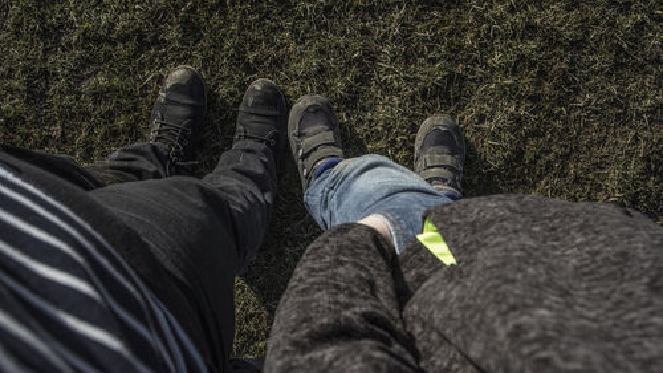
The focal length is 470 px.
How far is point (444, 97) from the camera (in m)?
1.000
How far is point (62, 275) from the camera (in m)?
0.420
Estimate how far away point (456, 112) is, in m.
1.005
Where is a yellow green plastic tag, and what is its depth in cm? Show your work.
Location: (435, 243)
Edges: (423, 223), (451, 264)
Apparent size = sqrt((451 - 423)^2 + (264 - 223)^2) = 50 px
Physical size: about 5.2 cm
Distance = focal length * physical size / apparent size = 470 * 5.2 / 50 = 48.9 cm
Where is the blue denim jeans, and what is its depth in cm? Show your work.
Location: (373, 197)
Edges: (306, 190), (456, 198)
Apparent size = sqrt((456 - 306)^2 + (198 - 190)^2) = 150 px
Physical size: about 24.7 cm
Distance = focal length * physical size / apparent size = 470 * 24.7 / 150 = 77.4 cm
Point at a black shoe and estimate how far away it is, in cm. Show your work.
Location: (179, 116)
Edges: (173, 169), (184, 67)
Apparent size = sqrt((184 - 173)^2 + (169 - 67)^2) = 103 px
Physical size: about 21.6 cm
Distance = focal length * physical size / apparent size = 470 * 21.6 / 103 = 98.6 cm
